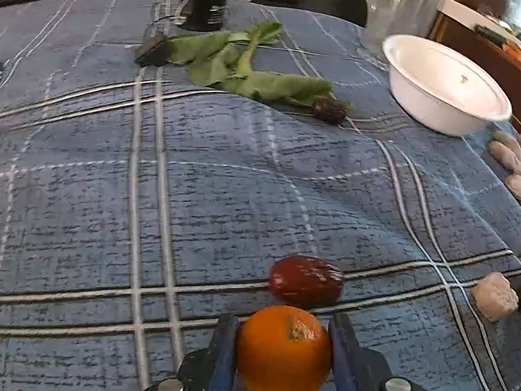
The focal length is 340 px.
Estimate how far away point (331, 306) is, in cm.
14.6
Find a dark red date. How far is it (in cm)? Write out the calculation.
Pixel: (302, 280)
Edges: (269, 273), (342, 291)
Span in pixels = √((342 - 269)² + (291 - 273)²) = 75 px
Real span ≈ 3.1 cm
Distance from the camera = focal length × real span / span in pixels = 340 × 3.1 / 75 = 14.1 cm
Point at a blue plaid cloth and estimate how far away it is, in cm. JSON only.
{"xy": [106, 206], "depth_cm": 14.4}
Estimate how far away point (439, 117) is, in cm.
27.3
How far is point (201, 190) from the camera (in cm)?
16.2
